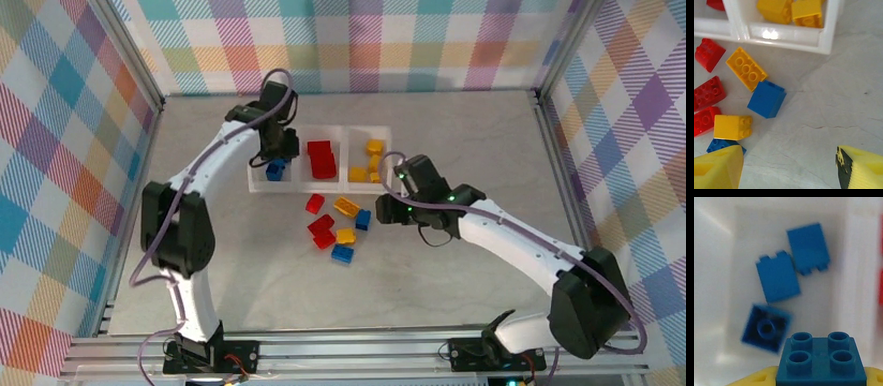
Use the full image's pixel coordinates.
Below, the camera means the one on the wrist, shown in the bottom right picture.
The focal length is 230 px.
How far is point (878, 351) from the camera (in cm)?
22.3
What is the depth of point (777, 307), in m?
0.219
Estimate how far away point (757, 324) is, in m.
0.181
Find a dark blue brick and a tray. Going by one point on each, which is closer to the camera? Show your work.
Dark blue brick: at (820, 376), depth ≈ 7.8 cm
Tray: at (861, 224), depth ≈ 14.7 cm
Comparison: 7.8 < 14.7
Closer to the camera: dark blue brick
